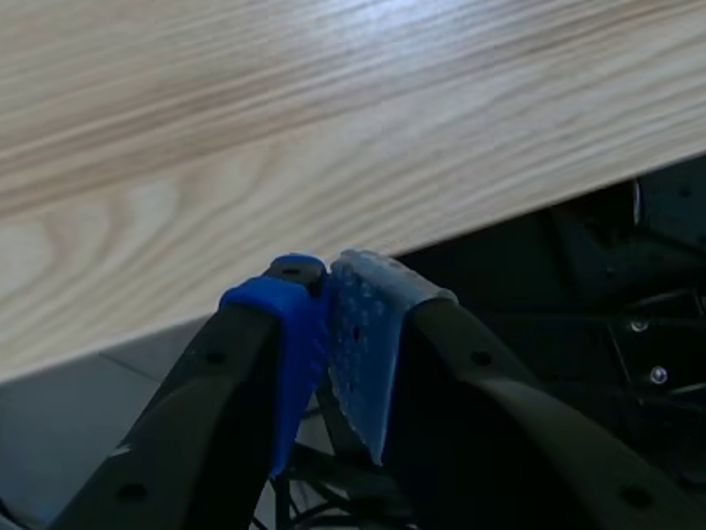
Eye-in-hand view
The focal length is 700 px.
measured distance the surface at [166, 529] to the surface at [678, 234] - 41.6 cm.
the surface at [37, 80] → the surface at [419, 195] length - 9.8 cm.
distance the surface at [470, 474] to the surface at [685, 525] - 2.8 cm.
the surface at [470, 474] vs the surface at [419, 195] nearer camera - The surface at [470, 474].
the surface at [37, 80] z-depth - 16.3 cm.
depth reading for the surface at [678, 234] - 42.2 cm.
